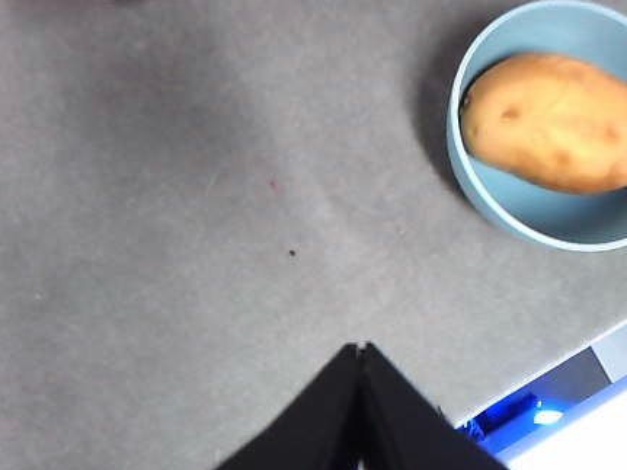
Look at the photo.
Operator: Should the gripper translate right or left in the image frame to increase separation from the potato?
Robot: left
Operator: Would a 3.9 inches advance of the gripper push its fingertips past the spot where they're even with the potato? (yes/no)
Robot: No.
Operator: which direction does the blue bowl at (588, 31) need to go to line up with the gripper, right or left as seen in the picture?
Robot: left
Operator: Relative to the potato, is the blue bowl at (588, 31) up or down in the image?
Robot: up
